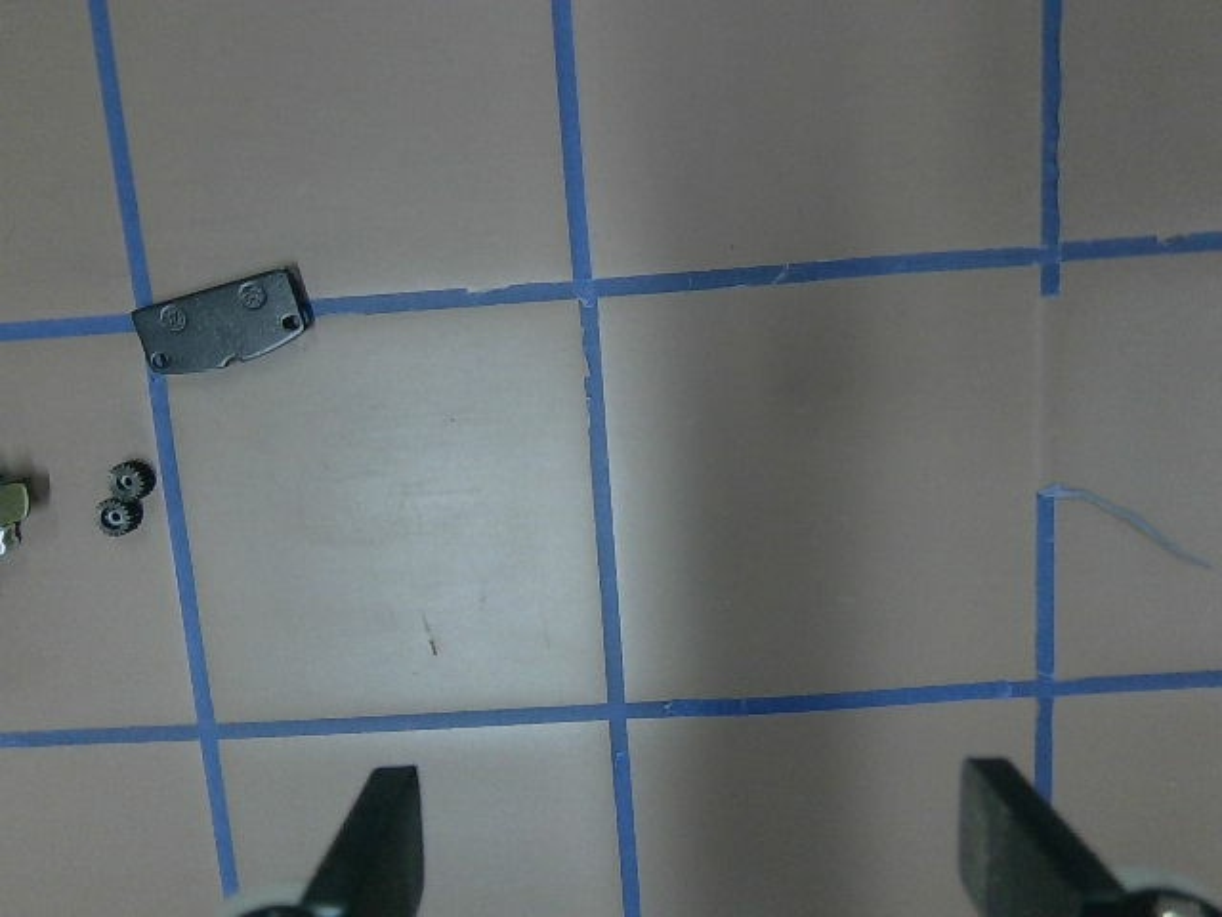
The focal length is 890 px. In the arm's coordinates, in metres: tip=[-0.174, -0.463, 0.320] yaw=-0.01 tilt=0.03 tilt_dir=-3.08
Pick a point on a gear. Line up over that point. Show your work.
Gear: pixel (121, 516)
Where the gripper would land: (661, 497)
Offset right in the picture: about -0.300 m
Offset up in the picture: about -0.005 m
Picture right, in the arm's axes = (cos(yaw), sin(yaw)) = (cos(-0.01), sin(-0.01)) = (1.000, -0.010)
Picture up, in the arm's axes = (-sin(yaw), cos(yaw)) = (0.010, 1.000)
Move = offset right * picture right + offset up * picture up = -0.300 * (1.000, -0.010) + (-0.005) * (0.010, 1.000) = (-0.300, -0.002) m
Goal = tip + move = (-0.174, -0.463) + (-0.300, -0.002) = (-0.474, -0.465) m
Distance to move = sqrt((-0.300)^2 + (-0.002)^2) = 0.300 m
Lined up before moving (within 0.02 m)? 0.300 >= 0.02, so no
